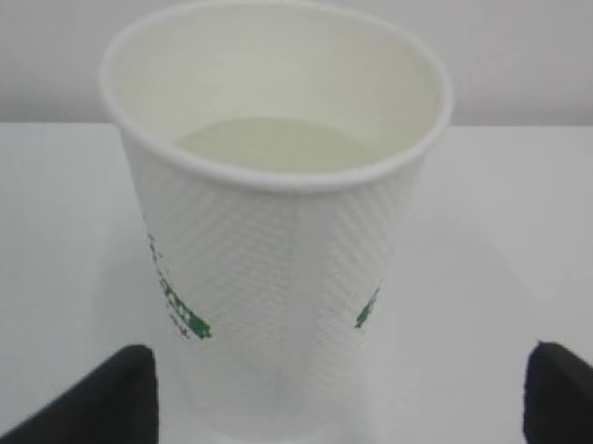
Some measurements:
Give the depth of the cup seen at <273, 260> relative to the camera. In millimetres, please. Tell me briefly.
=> Around 122 millimeters.
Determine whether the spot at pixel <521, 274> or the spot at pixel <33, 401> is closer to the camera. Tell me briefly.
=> The spot at pixel <33, 401> is in front.
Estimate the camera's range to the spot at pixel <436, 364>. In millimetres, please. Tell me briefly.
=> About 216 millimeters from the camera.
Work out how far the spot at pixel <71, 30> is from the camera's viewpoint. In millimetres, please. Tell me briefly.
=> 308 millimeters, roughly.
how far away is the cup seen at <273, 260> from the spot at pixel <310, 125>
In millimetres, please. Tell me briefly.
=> Approximately 70 millimeters.
